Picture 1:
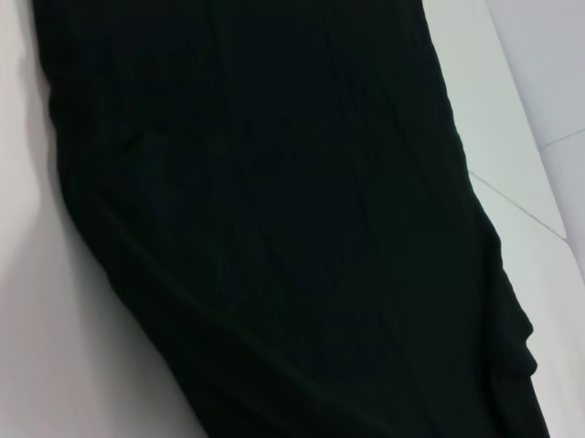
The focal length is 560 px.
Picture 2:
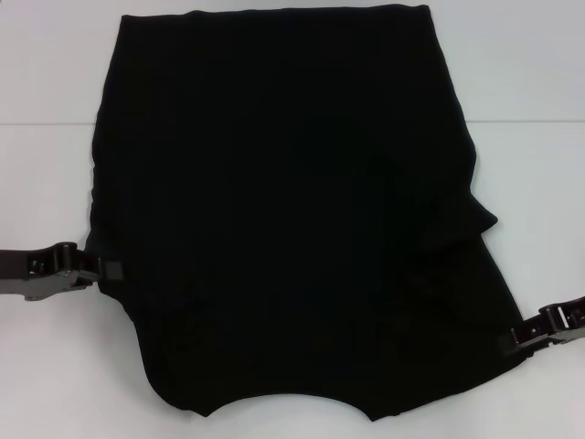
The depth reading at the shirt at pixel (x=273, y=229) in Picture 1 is 315mm.
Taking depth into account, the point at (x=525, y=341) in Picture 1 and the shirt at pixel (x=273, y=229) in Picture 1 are 343mm apart.
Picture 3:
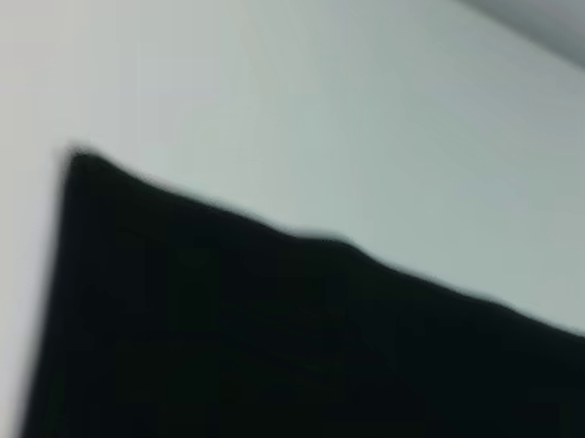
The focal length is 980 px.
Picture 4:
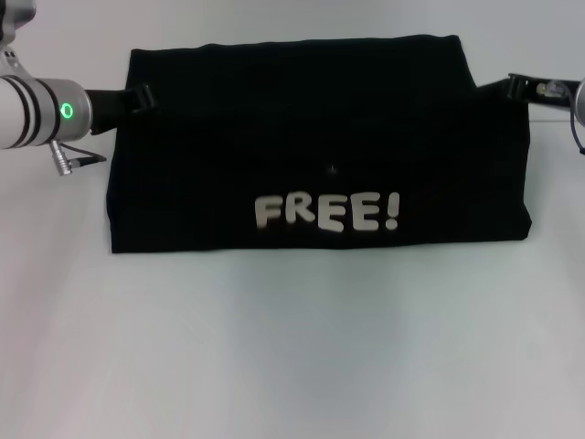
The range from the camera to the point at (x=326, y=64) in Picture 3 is 586mm.
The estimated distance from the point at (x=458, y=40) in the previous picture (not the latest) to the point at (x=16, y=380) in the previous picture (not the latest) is 486mm.
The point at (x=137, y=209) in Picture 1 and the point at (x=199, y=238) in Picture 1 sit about 35mm from each other.
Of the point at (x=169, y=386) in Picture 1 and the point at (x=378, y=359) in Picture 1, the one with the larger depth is the point at (x=378, y=359) in Picture 1.
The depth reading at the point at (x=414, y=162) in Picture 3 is 553mm.
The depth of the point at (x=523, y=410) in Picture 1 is 478mm.
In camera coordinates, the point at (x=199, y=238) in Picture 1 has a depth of 265mm.
